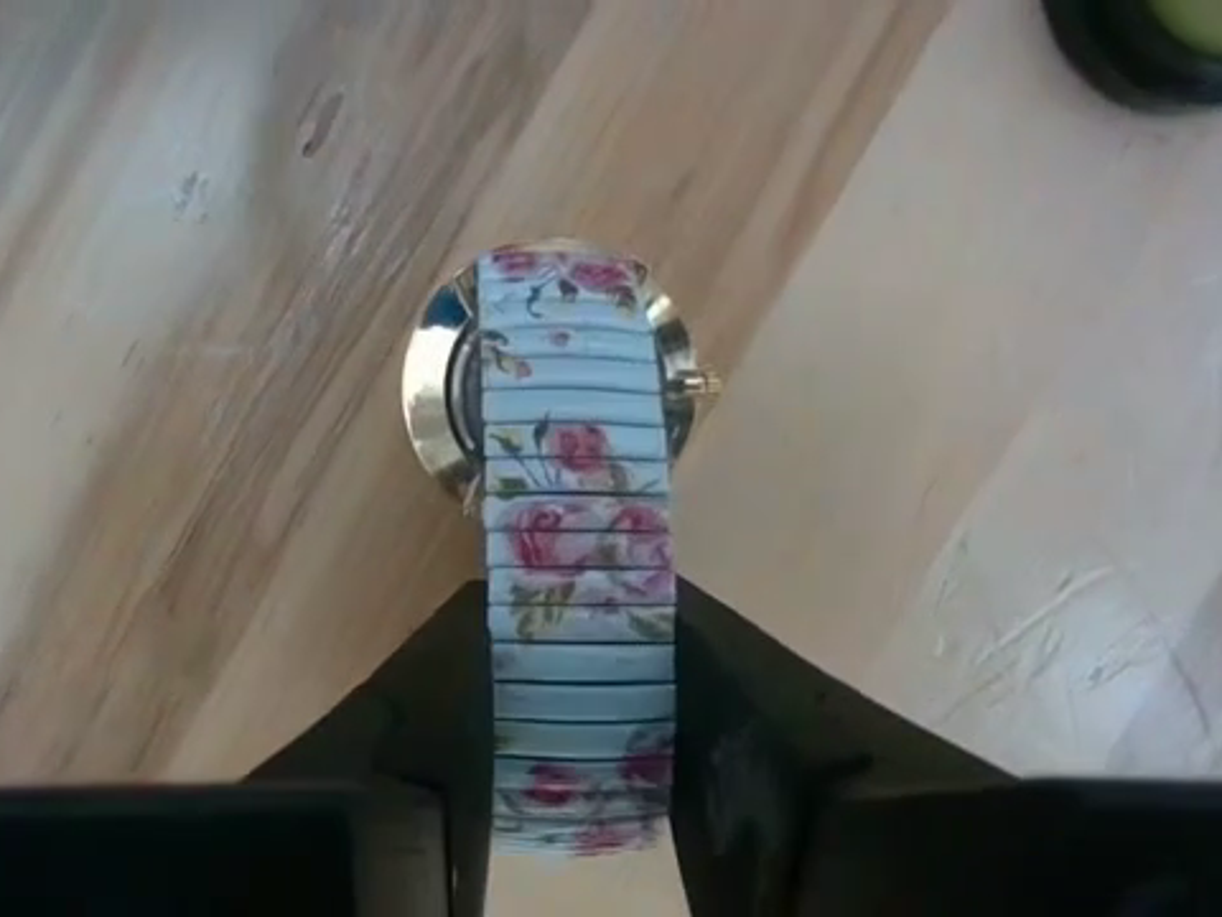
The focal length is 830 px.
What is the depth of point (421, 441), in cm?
10.6
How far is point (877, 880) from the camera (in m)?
0.051
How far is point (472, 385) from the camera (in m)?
0.102
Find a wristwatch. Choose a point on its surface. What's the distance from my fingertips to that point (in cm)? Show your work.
Where the fingertips would meet: pixel (575, 611), depth ≈ 11.0 cm
Wristwatch: pixel (553, 378), depth ≈ 9.4 cm
Ahead = object depth − fingertip depth = 9.4 − 11.0 = -1.6 cm
Right of the fingertips ≈ -0.4 cm
Down from the fingertips ≈ -2.9 cm
Distance = √(ahead² + right² + down²) = √((-1.6)² + (-0.4)² + (-2.9)²) = 3.3 cm
